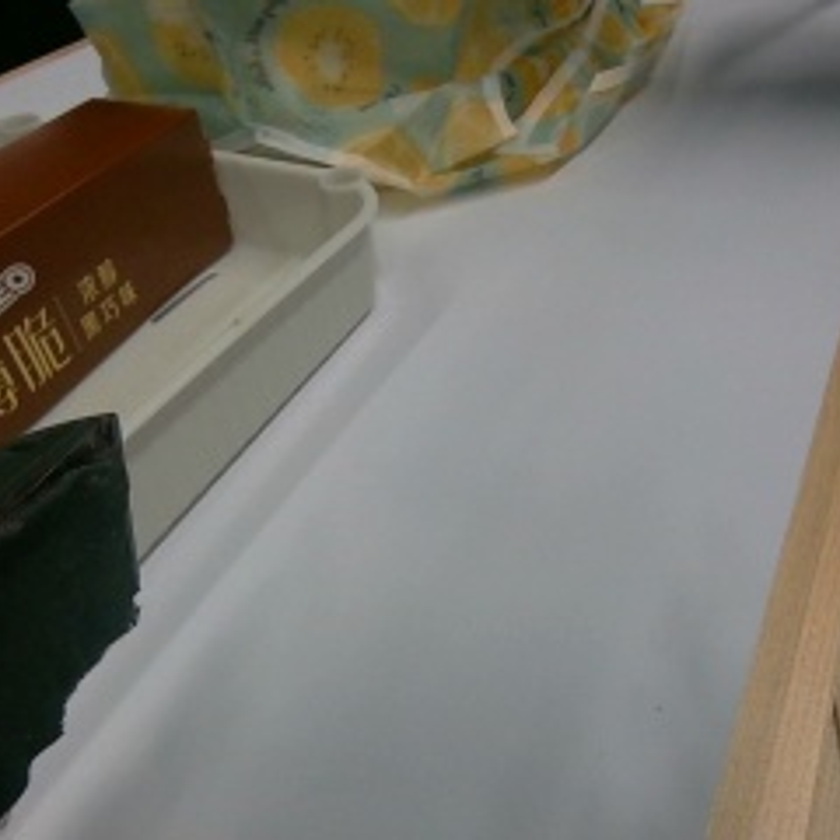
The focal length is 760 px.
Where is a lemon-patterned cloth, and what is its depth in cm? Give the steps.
Location: (446, 96)
Opposite edges: (117, 96), (628, 96)
Apparent size = 628 − 117 = 511 px
True size ≈ 23.3 cm
Depth = focal length × true size ÷ apparent size = 760 × 23.3 ÷ 511 = 34.7 cm
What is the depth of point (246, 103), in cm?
29.9
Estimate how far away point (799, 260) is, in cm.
27.2
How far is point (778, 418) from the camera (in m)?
0.217
